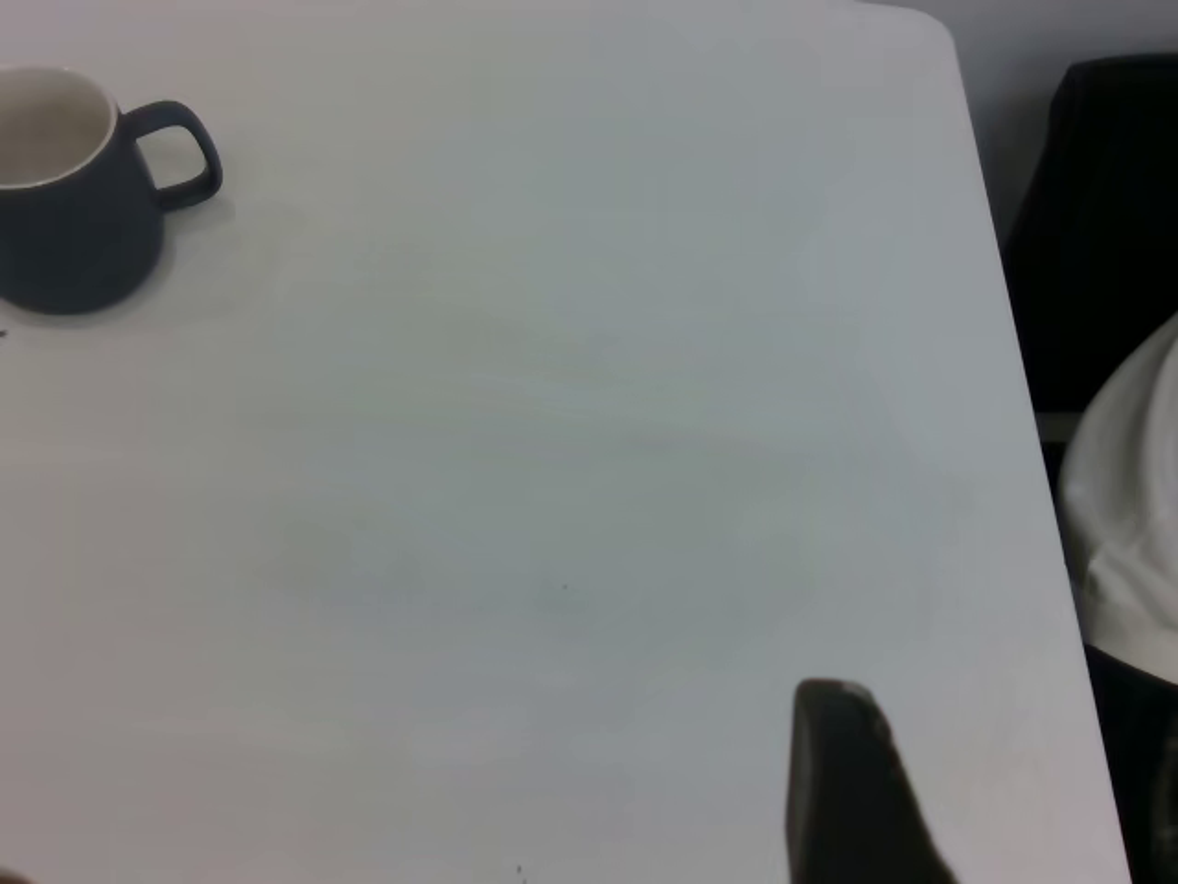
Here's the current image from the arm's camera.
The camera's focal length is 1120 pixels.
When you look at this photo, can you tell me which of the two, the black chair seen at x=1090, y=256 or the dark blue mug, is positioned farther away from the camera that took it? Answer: black chair
